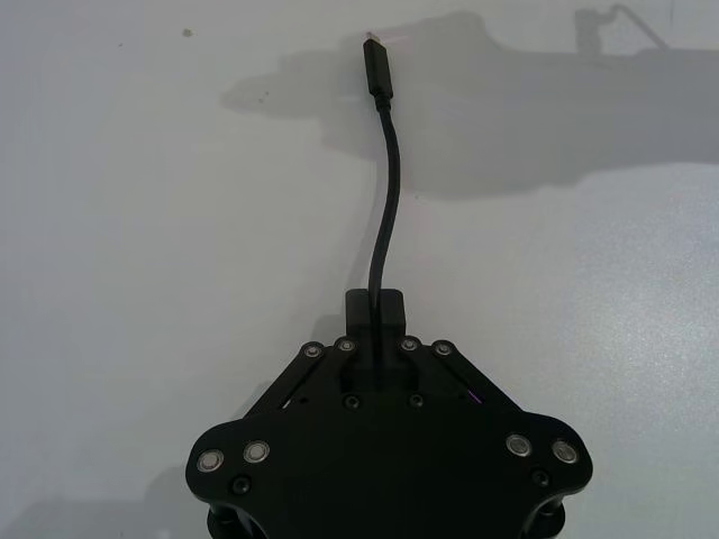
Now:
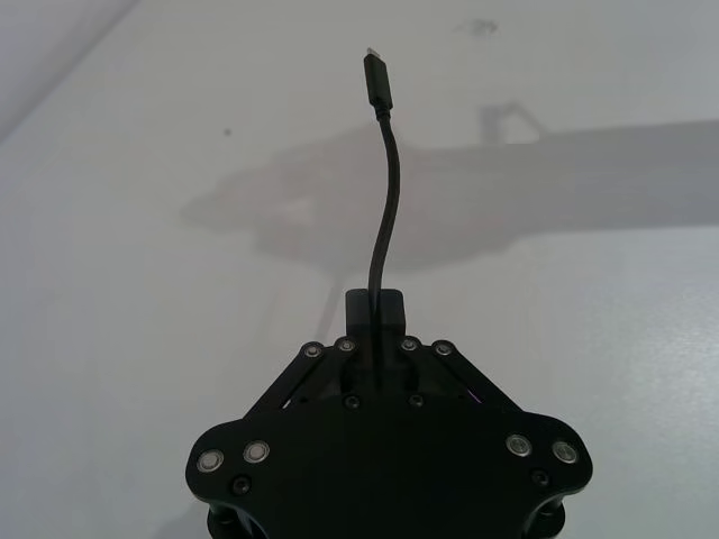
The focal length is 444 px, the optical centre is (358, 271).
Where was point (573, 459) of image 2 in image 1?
on the gripper
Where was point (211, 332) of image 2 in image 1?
[165, 272]
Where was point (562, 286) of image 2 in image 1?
[587, 250]
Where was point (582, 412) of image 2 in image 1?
[600, 396]
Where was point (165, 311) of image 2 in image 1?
[109, 242]
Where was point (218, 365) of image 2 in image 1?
[171, 311]
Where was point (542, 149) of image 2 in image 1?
[574, 88]
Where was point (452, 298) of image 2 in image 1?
[458, 252]
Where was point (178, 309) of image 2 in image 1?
[125, 240]
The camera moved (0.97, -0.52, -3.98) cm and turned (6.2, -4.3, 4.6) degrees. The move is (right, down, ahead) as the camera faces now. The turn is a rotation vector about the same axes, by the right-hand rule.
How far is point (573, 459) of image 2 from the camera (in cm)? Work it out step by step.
Same point in image 1: it moves with the camera, so can't triangulate
Depth by eye ≈ 10.1 cm
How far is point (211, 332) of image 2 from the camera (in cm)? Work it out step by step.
Same point in image 1: (165, 272)
Lens distortion: small
Corrected for the turn = (165, 272) rotated by (-6.2, 4.3, -4.6) degrees = (205, 333)
Shift in x = 205 - 211 = -6 px, too small to triangulate
Depth by eye ≈ 25.3 cm
